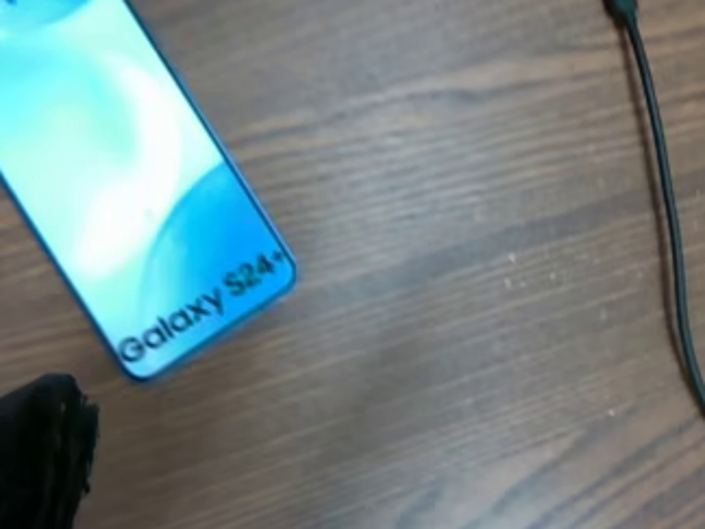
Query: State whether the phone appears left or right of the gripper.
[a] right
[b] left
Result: b
